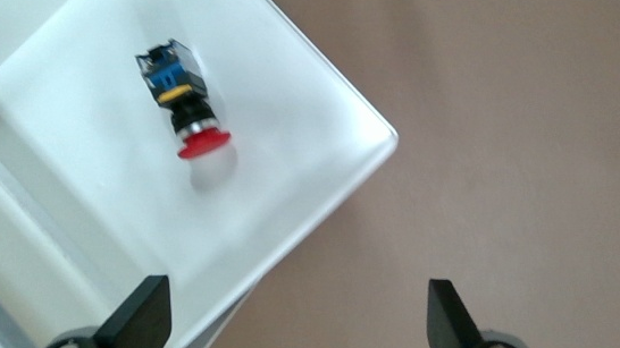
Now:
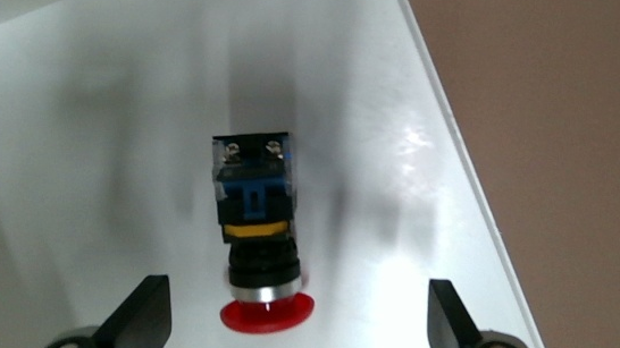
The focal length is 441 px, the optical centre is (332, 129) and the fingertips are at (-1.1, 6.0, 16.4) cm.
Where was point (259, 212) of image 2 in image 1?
[172, 84]
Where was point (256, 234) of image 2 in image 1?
[174, 96]
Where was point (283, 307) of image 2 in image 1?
[212, 136]
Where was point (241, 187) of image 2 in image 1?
[159, 76]
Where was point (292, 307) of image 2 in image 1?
[216, 133]
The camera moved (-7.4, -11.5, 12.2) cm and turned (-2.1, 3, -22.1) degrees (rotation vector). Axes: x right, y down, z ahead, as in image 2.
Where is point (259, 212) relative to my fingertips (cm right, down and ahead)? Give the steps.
Match in image 1: (172, 84)
Lens distortion: small
Without the rotation = (172, 84) rotated by (2.1, -3, 22.1) degrees = (178, 4)
Disparity in y = 4 - 212 = -208 px
Pixels from centre = 4 - 129 = -125 px
Depth = (focal length * move down - pixels from centre * move ahead) / disparity = (441 * (-11.5) - (-125) * 12.2) / (-208) = (-5071.5 - (-1525)) / (-208) = -3546.5 / (-208) = 17.1 cm
Right of the camera = (x - centre x) * depth / focal length = (259 - 332) * 17.1 / 441 = -2.8 cm
Down from the camera = (y - centre y) * depth / focal length = (212 - 129) * 17.1 / 441 = 3.2 cm
Offset = (right, down, depth) - fingertips = (-2.8, 3.2, 17.1) - (-1.1, 6.0, 16.4) = (-1.7, -2.8, 0.7) cm
Between the fingers? no
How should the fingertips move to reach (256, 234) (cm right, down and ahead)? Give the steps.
Match in image 1: (174, 96)
Lens distortion: small
Without the rotation = (174, 96) rotated by (2.1, -3, 22.1) degrees = (175, 16)
Disparity in y = 16 - 234 = -218 px
Pixels from centre = 16 - 129 = -113 px
Depth = (focal length * move down - pixels from centre * move ahead) / disparity = (441 * (-11.5) - (-113) * 12.2) / (-218) = (-5071.5 - (-1378.6)) / (-218) = -3692.9 / (-218) = 16.9 cm
Right of the camera = (x - centre x) * depth / focal length = (256 - 332) * 16.9 / 441 = -2.9 cm
Down from the camera = (y - centre y) * depth / focal length = (234 - 129) * 16.9 / 441 = 4.0 cm
Offset = (right, down, depth) - fingertips = (-2.9, 4.0, 16.9) - (-1.1, 6.0, 16.4) = (-1.8, -2.0, 0.5) cm
Between the fingers? no
